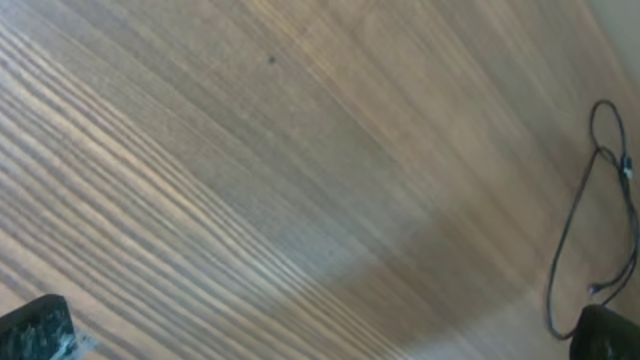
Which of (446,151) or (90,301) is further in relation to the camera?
(446,151)

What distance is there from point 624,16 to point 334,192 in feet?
1.688

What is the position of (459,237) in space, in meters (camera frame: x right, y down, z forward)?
(0.133, 0.054, 0.498)

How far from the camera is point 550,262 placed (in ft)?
1.935

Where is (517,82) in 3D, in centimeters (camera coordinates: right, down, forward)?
(21.6, -10.6, 55.9)

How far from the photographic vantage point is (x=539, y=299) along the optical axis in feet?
1.888

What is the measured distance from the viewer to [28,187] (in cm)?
28.9

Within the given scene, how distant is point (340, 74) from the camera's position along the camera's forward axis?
415 millimetres

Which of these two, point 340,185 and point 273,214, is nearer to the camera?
point 273,214

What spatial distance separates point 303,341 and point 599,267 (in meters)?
0.445

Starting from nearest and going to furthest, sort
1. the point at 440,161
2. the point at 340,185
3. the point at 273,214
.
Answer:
1. the point at 273,214
2. the point at 340,185
3. the point at 440,161

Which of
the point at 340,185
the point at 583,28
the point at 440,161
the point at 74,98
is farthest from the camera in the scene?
the point at 583,28

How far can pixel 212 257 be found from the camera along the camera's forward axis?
0.352 m

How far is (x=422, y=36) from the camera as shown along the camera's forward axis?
18.55 inches

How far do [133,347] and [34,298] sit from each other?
0.065 metres

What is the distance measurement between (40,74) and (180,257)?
0.137m

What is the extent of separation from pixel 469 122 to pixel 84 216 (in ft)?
1.176

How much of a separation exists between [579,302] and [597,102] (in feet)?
0.836

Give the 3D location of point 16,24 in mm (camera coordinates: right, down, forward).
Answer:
(-168, -86, 284)

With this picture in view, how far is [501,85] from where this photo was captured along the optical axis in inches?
21.30

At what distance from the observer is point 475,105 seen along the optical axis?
51.5 cm

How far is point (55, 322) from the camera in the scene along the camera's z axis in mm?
92

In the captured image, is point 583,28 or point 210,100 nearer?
point 210,100
